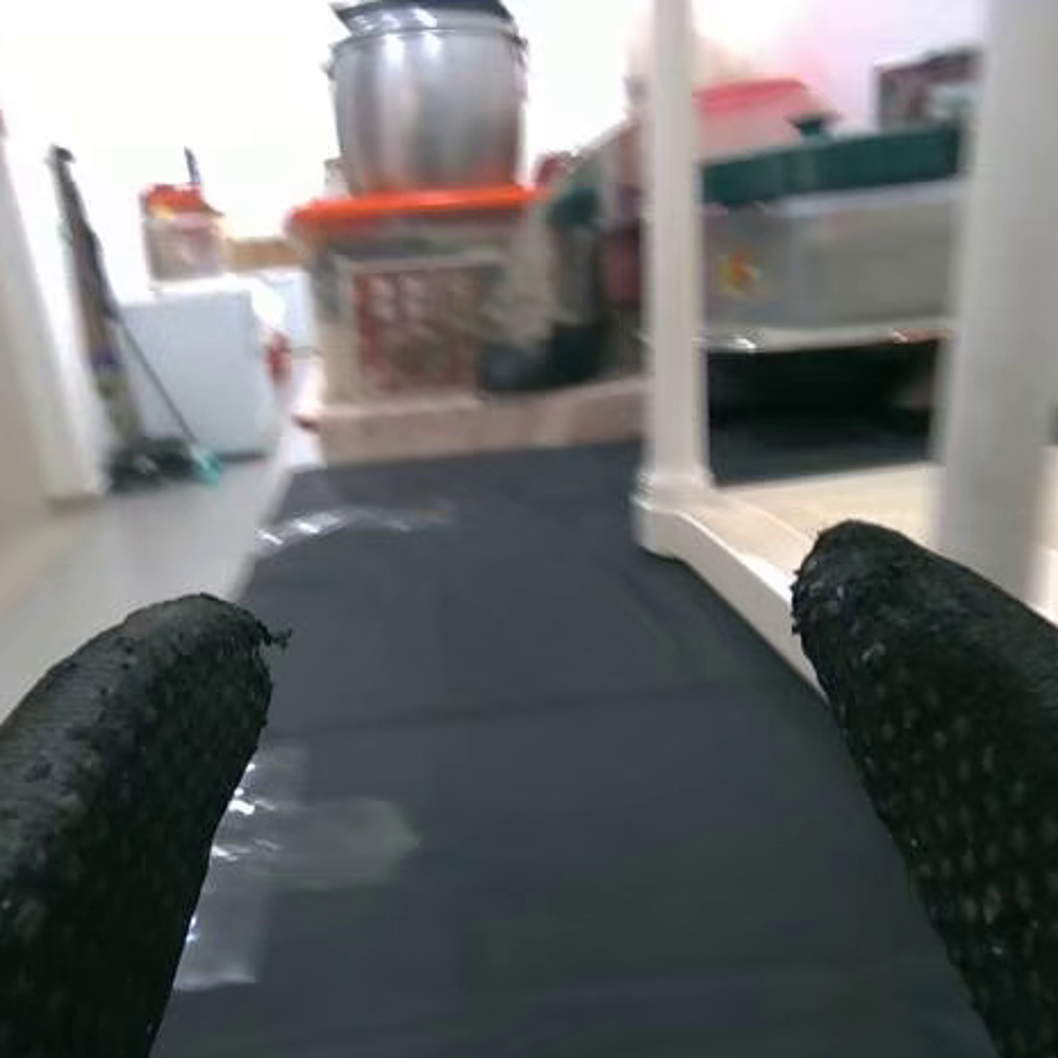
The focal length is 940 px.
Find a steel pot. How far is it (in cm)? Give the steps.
Position in the image: (431, 85)
Endpoints: (334, 103), (523, 91)
Size in pixels = sqrt((523 - 334)^2 + (103 - 91)^2) = 189 px
Physical size ≈ 25.3 cm
Depth = focal length * physical size / size in pixels = 940 * 25.3 / 189 = 125.8 cm
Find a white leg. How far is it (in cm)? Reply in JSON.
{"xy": [1036, 108], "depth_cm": 27.9}
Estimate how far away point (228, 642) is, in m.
0.092
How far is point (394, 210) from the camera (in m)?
1.212
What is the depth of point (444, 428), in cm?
128.4
